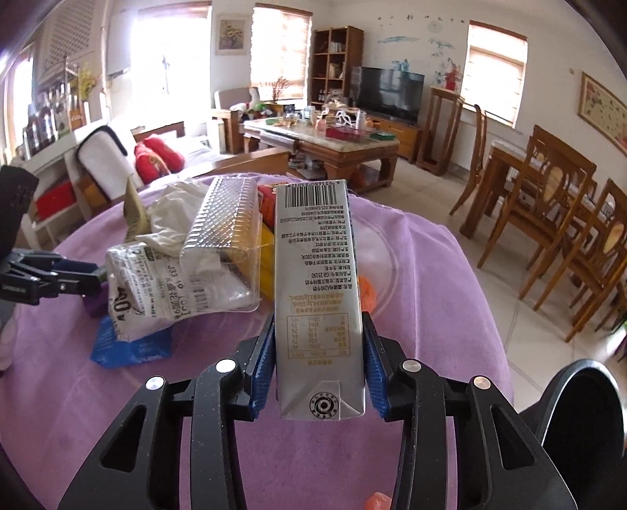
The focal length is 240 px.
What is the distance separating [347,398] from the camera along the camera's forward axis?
79mm

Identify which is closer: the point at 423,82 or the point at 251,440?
the point at 251,440

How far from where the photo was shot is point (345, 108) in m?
1.90

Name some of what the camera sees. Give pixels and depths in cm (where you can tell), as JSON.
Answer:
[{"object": "black bin", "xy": [580, 412]}, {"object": "crumpled white bag", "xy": [165, 283], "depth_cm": 12.7}, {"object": "sofa", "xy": [118, 157]}, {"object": "blue wrapper", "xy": [129, 345]}, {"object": "silver drink carton", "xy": [316, 283], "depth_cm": 9.2}]

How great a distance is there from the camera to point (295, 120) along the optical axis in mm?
2021

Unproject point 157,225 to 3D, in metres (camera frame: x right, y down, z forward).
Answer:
(-0.118, -0.028, 0.153)

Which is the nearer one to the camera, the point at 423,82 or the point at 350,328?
the point at 350,328

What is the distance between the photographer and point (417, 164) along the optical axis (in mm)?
2719

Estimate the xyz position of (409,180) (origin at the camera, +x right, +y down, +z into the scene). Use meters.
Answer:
(0.994, -0.875, 2.323)

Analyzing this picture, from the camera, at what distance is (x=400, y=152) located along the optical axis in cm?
281.5

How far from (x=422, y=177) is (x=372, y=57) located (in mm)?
2299

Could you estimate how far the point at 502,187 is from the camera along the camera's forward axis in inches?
55.91

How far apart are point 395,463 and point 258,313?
140 millimetres

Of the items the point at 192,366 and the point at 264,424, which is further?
the point at 192,366

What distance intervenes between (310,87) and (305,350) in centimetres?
454.2

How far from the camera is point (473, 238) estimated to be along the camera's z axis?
161.8 cm

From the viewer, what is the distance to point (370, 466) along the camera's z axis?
0.10 m

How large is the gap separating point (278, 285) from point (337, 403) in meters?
0.05
